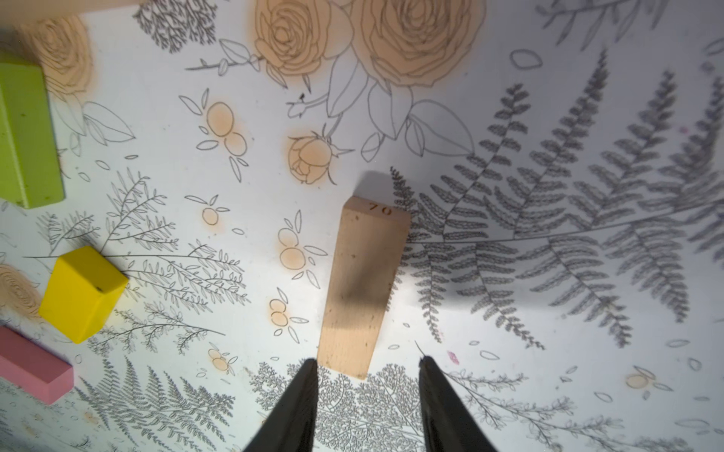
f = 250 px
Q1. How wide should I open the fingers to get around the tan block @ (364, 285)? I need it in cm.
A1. roughly 2.5 centimeters

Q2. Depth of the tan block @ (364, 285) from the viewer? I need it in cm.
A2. roughly 10.2 centimeters

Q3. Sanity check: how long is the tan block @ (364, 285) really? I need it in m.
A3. roughly 0.077 meters

